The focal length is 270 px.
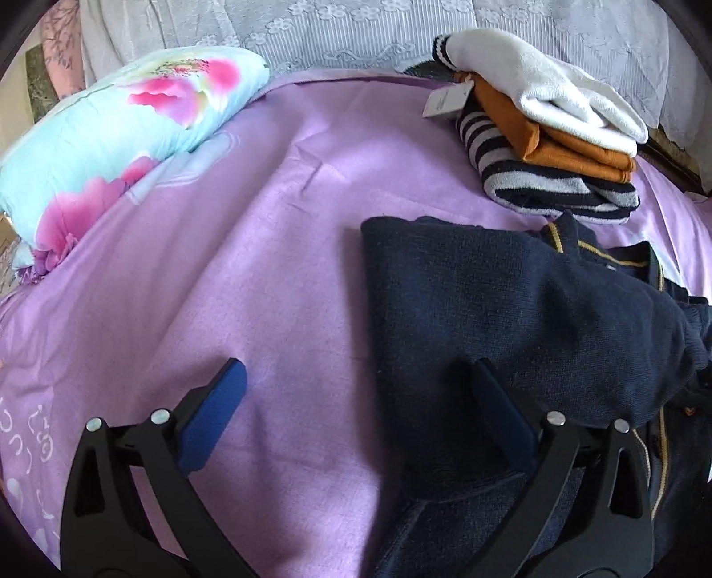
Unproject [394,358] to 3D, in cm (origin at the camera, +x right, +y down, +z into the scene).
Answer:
(1.5, 2.9, 10.5)

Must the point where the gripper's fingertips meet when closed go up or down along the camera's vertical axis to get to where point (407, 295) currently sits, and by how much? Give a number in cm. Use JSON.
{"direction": "up", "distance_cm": 3.1}

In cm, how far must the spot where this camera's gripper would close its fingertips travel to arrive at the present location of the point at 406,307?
3.6

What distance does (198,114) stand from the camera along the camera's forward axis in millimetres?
237

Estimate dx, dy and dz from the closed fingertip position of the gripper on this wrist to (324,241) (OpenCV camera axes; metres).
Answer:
(-0.016, -0.057, 0.008)

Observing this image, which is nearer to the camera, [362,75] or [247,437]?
[247,437]

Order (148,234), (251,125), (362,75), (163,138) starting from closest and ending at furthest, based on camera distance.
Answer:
(148,234) → (163,138) → (251,125) → (362,75)

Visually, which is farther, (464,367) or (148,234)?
(148,234)

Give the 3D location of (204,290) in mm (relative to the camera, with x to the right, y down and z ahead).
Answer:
(-74, 3, 119)

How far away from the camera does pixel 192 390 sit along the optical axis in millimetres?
80

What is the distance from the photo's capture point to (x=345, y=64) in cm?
40.4

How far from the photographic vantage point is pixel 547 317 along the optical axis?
11.3 cm

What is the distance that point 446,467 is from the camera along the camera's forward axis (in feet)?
0.266

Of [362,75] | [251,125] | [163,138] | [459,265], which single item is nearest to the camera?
[459,265]

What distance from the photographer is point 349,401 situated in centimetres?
9.9

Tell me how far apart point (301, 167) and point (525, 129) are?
17.6 cm

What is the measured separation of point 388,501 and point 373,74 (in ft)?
1.626

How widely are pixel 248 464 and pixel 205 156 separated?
0.285m

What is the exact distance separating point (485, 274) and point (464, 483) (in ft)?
0.305

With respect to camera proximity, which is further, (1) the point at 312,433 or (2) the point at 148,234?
(2) the point at 148,234

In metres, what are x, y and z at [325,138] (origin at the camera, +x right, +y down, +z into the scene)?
(-0.027, -0.131, 0.221)

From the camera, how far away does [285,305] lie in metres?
0.118

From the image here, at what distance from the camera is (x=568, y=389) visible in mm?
92

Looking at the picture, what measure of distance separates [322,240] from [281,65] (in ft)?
1.707

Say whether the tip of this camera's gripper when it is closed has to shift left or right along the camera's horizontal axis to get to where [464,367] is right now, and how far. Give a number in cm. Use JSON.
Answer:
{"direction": "right", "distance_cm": 4.5}

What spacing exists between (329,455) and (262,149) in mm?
256

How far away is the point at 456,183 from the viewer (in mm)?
205
